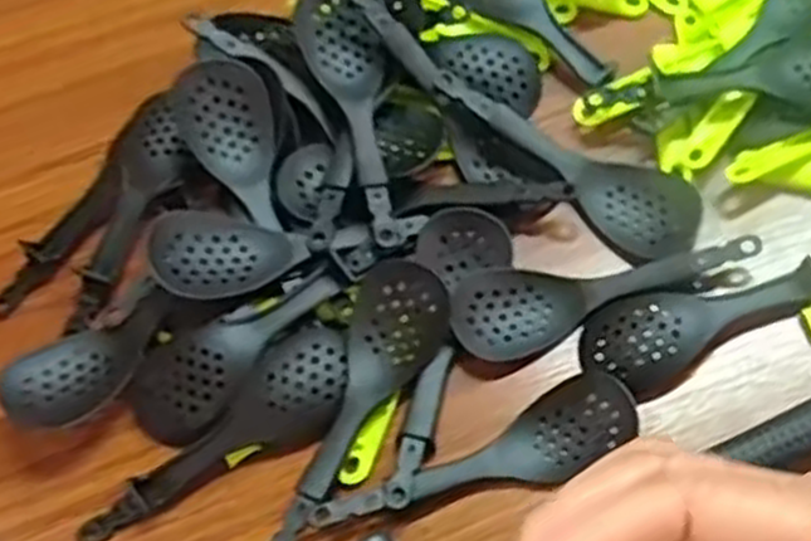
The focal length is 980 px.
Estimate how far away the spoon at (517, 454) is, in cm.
38.3
